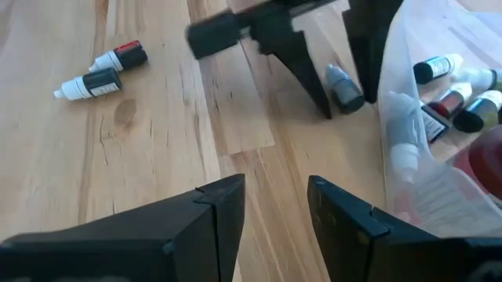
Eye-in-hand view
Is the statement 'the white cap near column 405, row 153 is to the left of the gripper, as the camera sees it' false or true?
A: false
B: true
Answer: A
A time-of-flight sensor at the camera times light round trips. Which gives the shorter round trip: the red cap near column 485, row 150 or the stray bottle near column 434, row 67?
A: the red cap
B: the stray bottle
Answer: A
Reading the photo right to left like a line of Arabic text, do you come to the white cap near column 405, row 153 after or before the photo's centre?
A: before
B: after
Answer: A
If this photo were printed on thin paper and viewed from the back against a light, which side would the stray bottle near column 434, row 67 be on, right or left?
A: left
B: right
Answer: A
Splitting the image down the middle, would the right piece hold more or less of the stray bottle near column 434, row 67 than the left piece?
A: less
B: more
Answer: B
